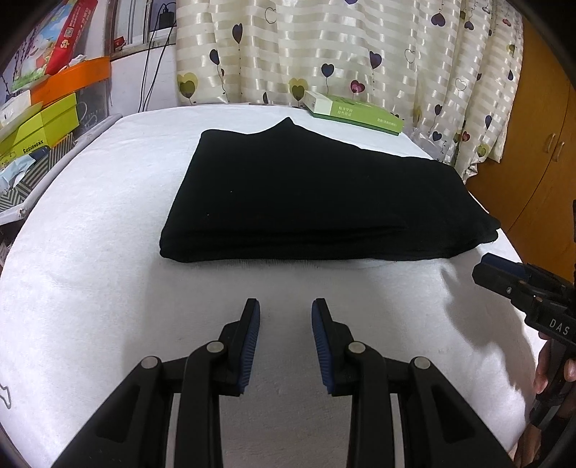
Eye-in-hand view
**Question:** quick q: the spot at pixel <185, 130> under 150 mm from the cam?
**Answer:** no

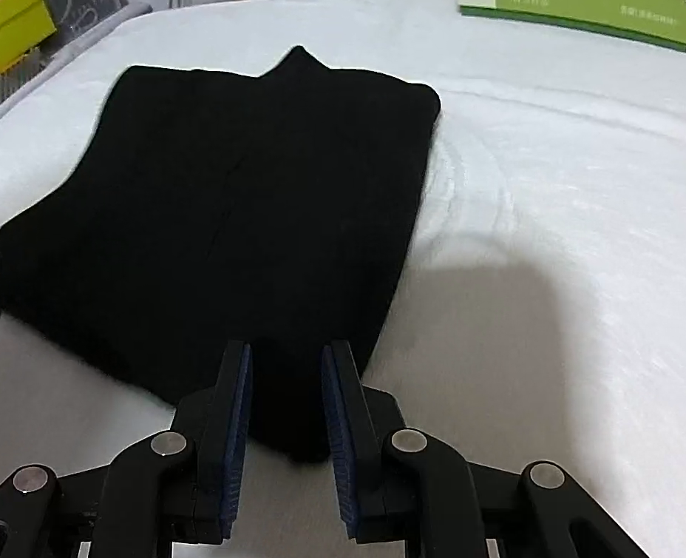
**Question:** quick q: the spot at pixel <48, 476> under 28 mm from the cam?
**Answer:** no

